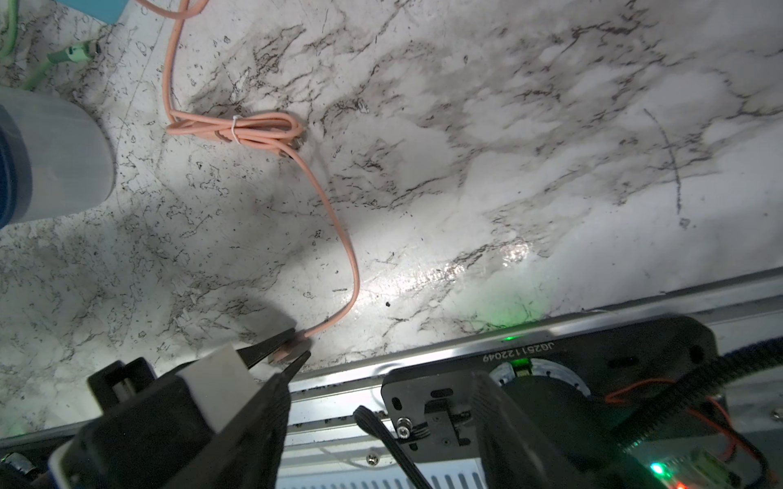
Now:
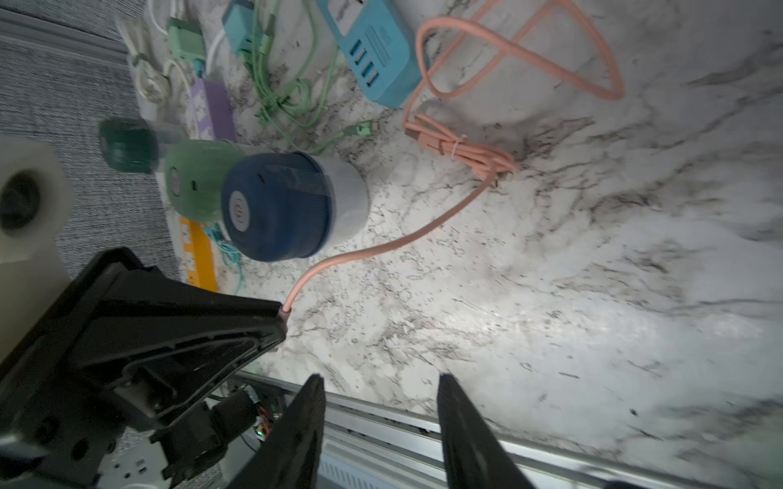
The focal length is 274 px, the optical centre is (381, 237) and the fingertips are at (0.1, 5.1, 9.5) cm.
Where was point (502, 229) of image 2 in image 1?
[256, 156]
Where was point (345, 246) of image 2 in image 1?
[99, 217]
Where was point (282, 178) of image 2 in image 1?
out of view
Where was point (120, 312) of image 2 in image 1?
out of view
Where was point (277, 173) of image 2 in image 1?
out of view
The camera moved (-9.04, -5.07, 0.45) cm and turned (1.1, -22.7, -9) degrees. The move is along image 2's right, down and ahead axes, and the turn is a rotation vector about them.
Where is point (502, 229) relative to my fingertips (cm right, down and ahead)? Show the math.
Same point in image 1: (256, 156)
Lens distortion: small
Corrected for the turn = (256, 156) rotated by (-1.1, 22.7, 9) degrees = (384, 159)
Disparity in x = 384 - 502 = -118 px
Pixels from centre = 384 - 381 = 3 px
Depth = (focal length · move right - pixels from centre · move ahead) / disparity = (274 · (-9.04) - 3 · 0.45) / (-118) = (-2476.96 - 1.35) / (-118) = -2478.31 / (-118) = 21.0 cm
Right of the camera = (x - centre x) · depth / focal length = (502 - 381) · 21.0 / 274 = 9.3 cm
Down from the camera = (y - centre y) · depth / focal length = (229 - 237) · 21.0 / 274 = -0.6 cm
From the fingertips = (right, down, depth) - fingertips = (9.3, -0.6, 21.0) - (0.1, 5.1, 9.5) = (9.2, -5.7, 11.5) cm
Is that point where the fingertips would close? no
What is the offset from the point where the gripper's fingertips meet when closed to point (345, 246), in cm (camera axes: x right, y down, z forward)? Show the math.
Same point in image 1: (99, 217)
Lens distortion: small
Corrected for the turn = (99, 217) rotated by (-1.1, 22.7, 9) degrees = (268, 200)
Disparity in x = 268 - 345 = -77 px
Pixels from centre = 268 - 381 = -113 px
Depth = (focal length · move right - pixels from centre · move ahead) / disparity = (274 · (-9.04) - (-113) · 0.45) / (-77) = (-2476.96 - (-50.85)) / (-77) = -2426.11 / (-77) = 31.5 cm
Right of the camera = (x - centre x) · depth / focal length = (345 - 381) · 31.5 / 274 = -4.1 cm
Down from the camera = (y - centre y) · depth / focal length = (246 - 237) · 31.5 / 274 = 1.0 cm
From the fingertips = (right, down, depth) - fingertips = (-4.1, 1.0, 31.5) - (0.1, 5.1, 9.5) = (-4.2, -4.1, 22.0) cm
Is that point where the fingertips would close? no
